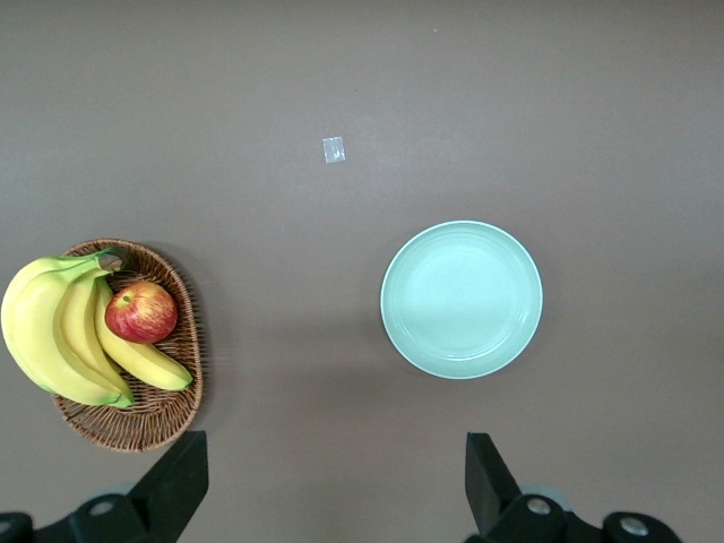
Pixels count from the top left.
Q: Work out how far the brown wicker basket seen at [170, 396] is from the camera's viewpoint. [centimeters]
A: 57.5
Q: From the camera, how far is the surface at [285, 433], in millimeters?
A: 591
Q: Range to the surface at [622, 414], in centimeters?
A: 56.9
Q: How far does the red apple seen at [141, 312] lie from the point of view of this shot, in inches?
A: 20.1
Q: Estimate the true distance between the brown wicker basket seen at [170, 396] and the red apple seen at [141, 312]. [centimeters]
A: 13.3
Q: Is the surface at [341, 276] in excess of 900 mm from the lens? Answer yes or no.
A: No.
